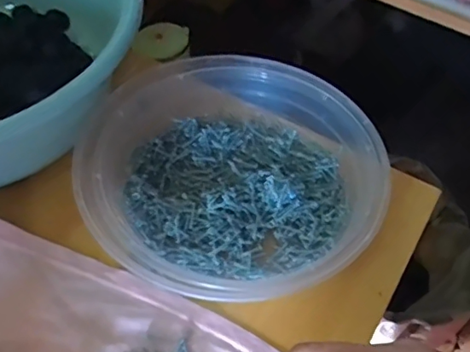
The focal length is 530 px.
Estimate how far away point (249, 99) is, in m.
0.387
